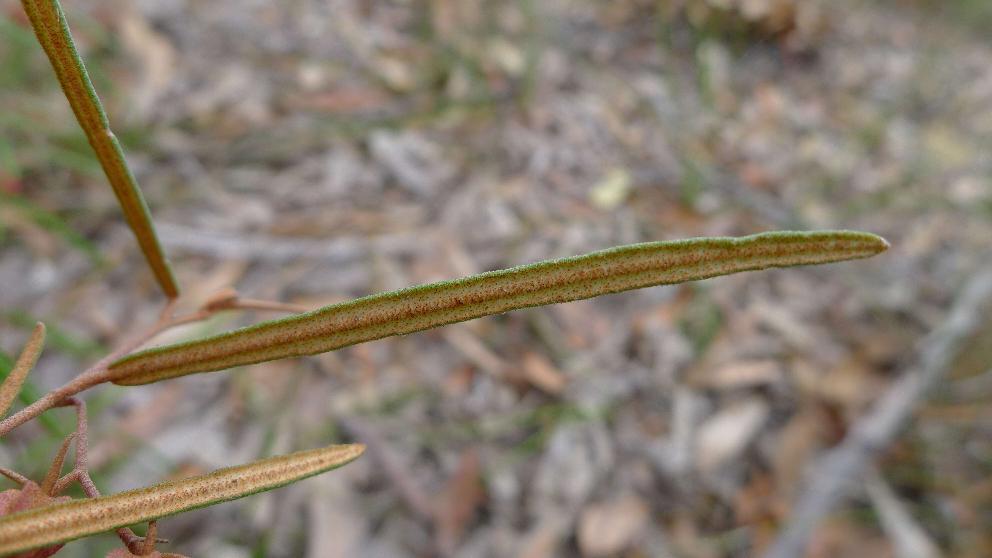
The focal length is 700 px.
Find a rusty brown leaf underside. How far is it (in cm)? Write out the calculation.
Position in the image: (496, 296)
Endpoints: (109, 367), (877, 236)
Span in pixels = √((877 − 109)² + (367 − 236)²) = 779 px
True span ≈ 6.4 cm
Depth = focal length × true span / span in pixels = 700 × 6.4 / 779 = 5.8 cm
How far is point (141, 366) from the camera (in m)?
0.06
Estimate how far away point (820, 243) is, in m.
0.06
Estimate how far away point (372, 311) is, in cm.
5.8
